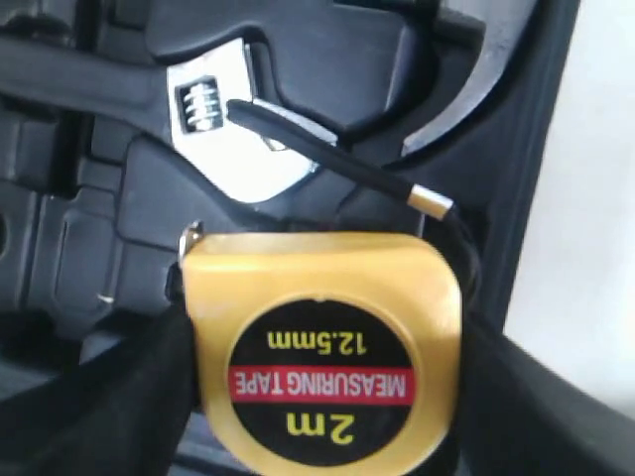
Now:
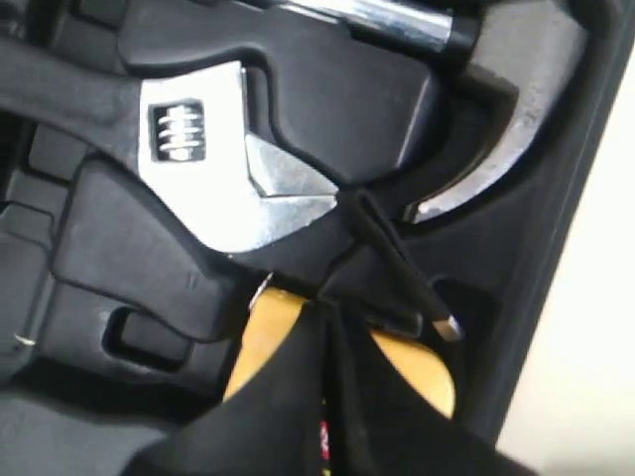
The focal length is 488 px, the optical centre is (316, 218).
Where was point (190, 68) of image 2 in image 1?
[203, 51]
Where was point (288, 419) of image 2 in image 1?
on the gripper
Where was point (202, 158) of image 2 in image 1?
[221, 125]
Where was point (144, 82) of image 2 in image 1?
[169, 69]
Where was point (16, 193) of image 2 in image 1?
[84, 178]
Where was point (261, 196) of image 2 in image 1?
[272, 151]
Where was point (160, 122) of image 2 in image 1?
[185, 100]
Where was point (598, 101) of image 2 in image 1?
[560, 23]
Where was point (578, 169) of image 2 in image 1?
[547, 87]
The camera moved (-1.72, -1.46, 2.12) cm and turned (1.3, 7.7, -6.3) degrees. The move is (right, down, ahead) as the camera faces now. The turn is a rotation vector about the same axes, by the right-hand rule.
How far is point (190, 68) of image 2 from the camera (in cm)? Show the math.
Same point in image 1: (203, 51)
Lens distortion: small
Corrected for the turn = (203, 51) rotated by (-1.3, -7.7, 6.3) degrees = (152, 42)
Parallax in x = 152 - 190 = -38 px
Pixels from centre = 152 - 316 = -164 px
Depth = (focal length * move right - pixels from centre * move ahead) / parallax = (488 * (-1.72) - (-164) * 2.12) / (-38) = (-839.36 - (-347.68)) / (-38) = -491.68 / (-38) = 12.9 cm
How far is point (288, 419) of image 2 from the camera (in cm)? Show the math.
Same point in image 1: it moves with the camera, so can't triangulate
Depth: about 6.7 cm
